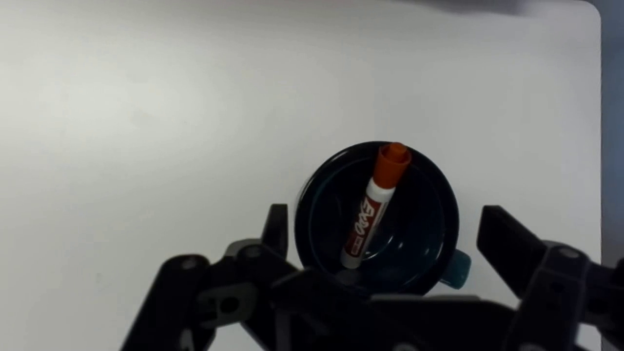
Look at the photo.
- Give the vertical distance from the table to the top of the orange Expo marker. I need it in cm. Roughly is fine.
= 11
